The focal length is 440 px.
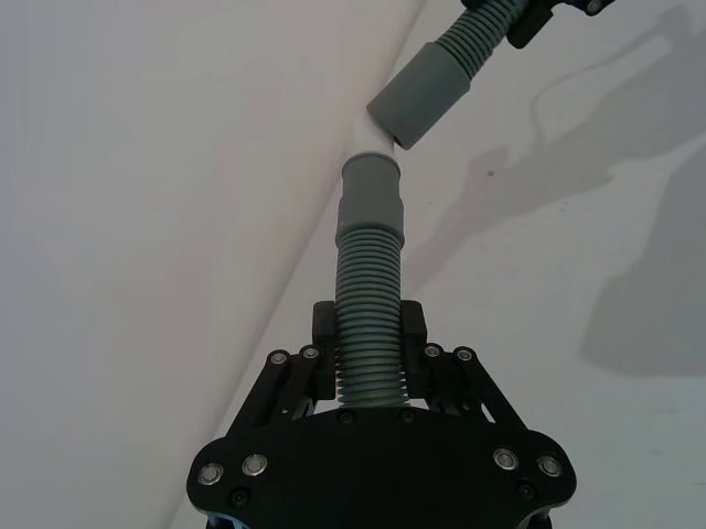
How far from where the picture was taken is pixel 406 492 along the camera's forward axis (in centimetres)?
9.3

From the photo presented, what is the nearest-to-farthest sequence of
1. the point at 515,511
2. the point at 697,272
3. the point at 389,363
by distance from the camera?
1. the point at 515,511
2. the point at 389,363
3. the point at 697,272

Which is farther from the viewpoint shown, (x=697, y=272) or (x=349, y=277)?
(x=697, y=272)

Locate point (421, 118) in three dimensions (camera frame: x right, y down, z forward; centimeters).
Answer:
(3.0, -6.3, 18.3)

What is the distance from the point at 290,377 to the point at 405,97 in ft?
0.401

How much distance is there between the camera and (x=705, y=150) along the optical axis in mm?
268

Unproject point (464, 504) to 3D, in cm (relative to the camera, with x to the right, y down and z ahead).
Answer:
(2.4, 5.0, 9.1)

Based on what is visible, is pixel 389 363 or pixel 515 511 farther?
pixel 389 363

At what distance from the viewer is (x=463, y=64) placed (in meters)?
0.178

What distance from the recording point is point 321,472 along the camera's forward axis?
98 millimetres

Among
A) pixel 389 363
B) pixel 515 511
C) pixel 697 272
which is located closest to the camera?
pixel 515 511

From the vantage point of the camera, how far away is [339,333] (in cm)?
15.6

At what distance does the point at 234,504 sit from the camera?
0.303ft

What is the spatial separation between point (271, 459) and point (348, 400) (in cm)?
4.7

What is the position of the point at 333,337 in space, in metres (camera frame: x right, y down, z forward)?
(-0.006, 0.025, 0.152)

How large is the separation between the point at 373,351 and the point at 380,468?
5.6cm

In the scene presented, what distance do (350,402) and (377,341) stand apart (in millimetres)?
23

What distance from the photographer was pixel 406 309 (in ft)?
0.533

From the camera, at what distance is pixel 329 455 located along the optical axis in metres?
0.101

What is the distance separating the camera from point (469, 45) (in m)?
0.177

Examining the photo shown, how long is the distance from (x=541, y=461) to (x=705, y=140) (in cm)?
27.5

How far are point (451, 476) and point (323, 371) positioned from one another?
0.188ft
